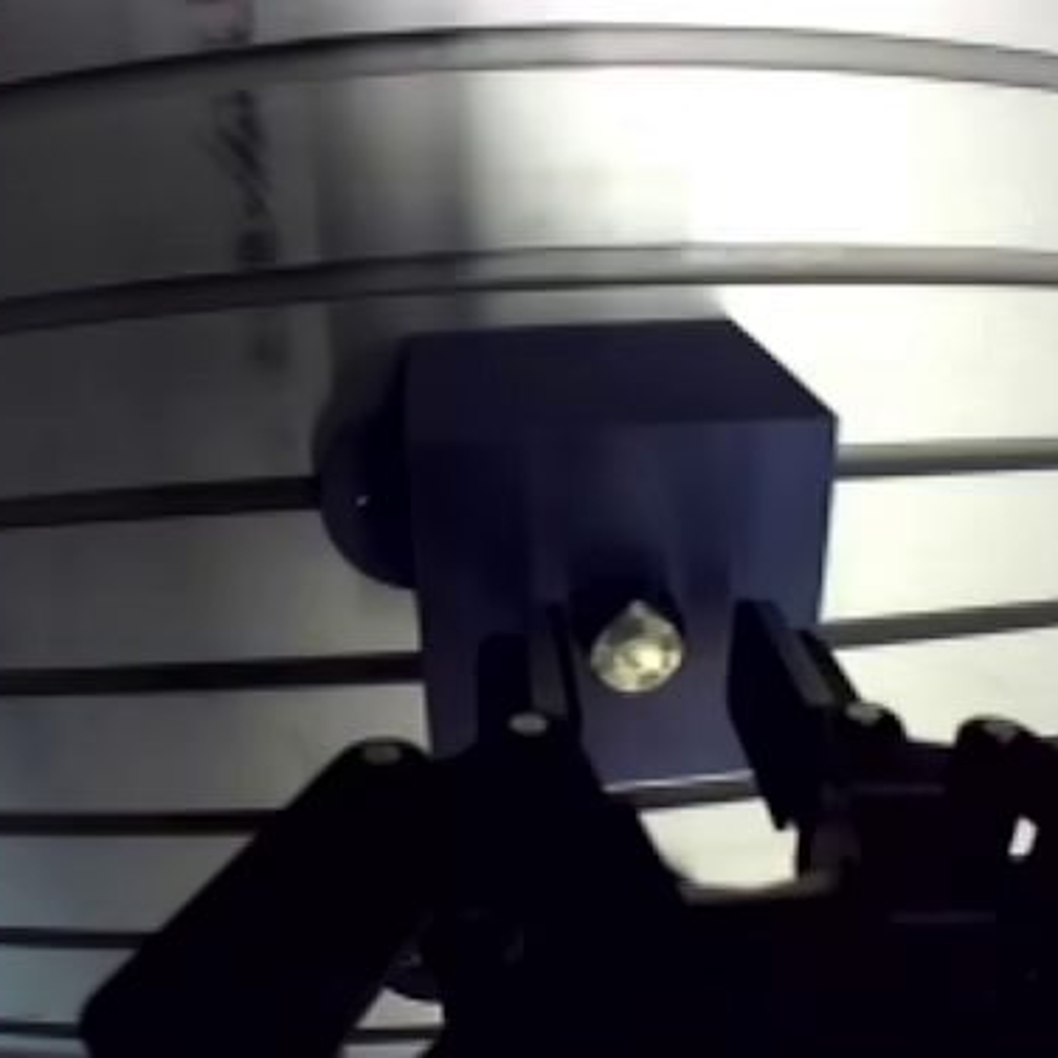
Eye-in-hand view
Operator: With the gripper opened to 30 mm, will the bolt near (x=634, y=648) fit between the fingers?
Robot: yes
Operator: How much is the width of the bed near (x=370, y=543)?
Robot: no bed in view
